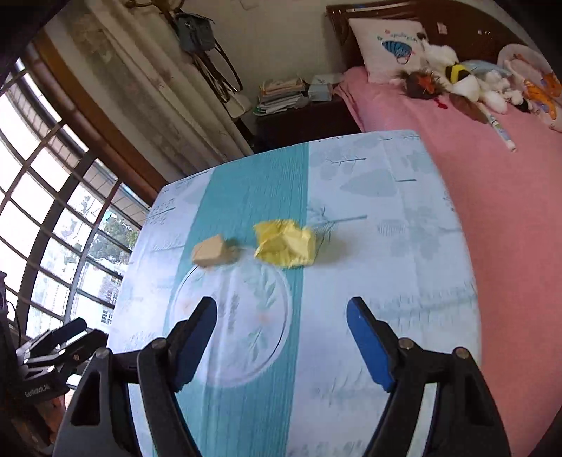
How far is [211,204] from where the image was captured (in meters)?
0.407

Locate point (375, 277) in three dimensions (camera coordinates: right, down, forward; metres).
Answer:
(0.107, 0.041, 0.227)

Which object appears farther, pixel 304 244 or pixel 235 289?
pixel 235 289

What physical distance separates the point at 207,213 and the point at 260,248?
0.637ft

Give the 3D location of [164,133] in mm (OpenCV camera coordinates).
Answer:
(-471, -433, 690)

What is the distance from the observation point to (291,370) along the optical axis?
208 mm

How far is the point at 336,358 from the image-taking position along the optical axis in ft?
0.652

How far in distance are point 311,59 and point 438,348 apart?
134.6 centimetres

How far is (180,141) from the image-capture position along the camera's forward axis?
75.1 cm

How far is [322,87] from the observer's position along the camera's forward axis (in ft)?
2.604

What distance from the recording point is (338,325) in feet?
0.709

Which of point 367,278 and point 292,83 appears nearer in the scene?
point 367,278

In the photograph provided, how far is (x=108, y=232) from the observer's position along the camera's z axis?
616 mm

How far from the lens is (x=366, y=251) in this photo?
9.71 inches

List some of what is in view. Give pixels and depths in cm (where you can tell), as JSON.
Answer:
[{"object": "pink bed", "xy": [491, 197]}, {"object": "dark nightstand", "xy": [302, 119], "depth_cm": 88.3}]

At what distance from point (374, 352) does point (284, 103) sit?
3.465ft

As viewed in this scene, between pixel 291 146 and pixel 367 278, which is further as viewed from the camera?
pixel 291 146

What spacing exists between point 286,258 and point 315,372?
141mm
